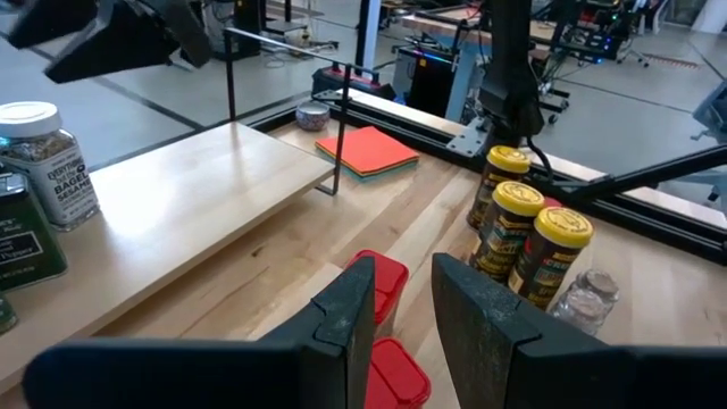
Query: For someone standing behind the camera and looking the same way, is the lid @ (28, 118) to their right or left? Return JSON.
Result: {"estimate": "left"}
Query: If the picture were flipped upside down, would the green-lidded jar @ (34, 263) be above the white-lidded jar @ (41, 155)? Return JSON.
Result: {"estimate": "yes"}
